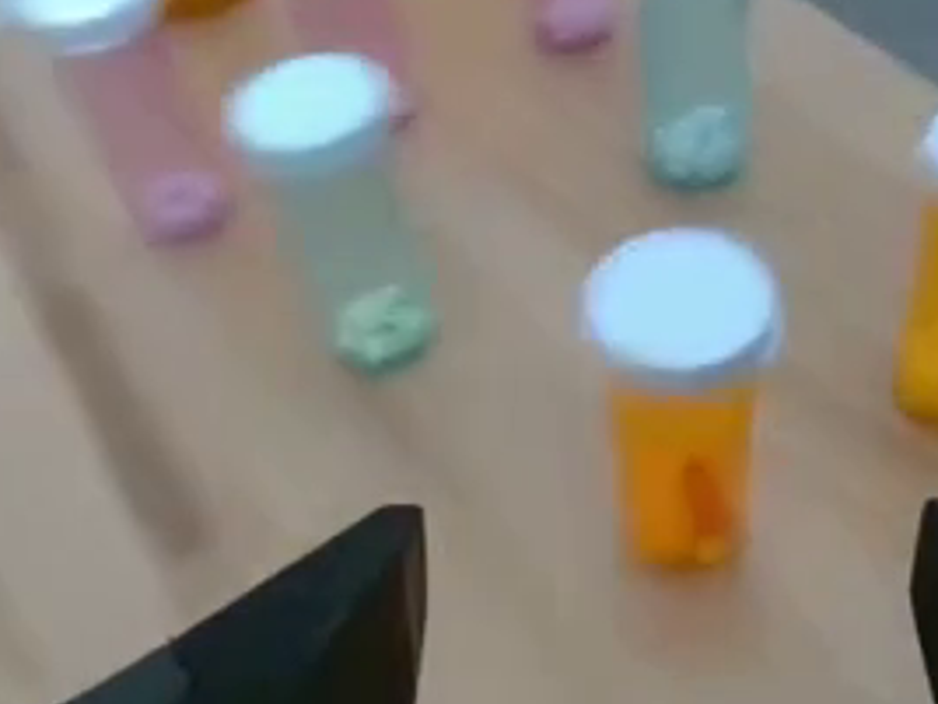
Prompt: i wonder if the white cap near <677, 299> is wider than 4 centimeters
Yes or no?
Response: no

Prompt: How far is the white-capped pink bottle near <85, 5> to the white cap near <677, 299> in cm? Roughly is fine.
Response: around 14 centimeters

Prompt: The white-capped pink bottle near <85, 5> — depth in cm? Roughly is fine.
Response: around 22 centimeters

